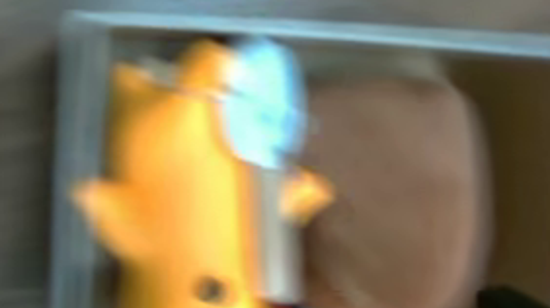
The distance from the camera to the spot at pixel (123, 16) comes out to 28.6 cm.
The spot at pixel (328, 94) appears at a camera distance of 26.6 cm.
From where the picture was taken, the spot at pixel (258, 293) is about 25.9 cm away.
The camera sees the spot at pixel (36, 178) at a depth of 28.8 cm.
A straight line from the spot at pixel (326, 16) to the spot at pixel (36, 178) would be 16.2 cm long.
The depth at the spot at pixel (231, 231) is 25.3 cm.
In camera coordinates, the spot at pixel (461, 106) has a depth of 26.7 cm.
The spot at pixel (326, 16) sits 31.8 cm from the camera.
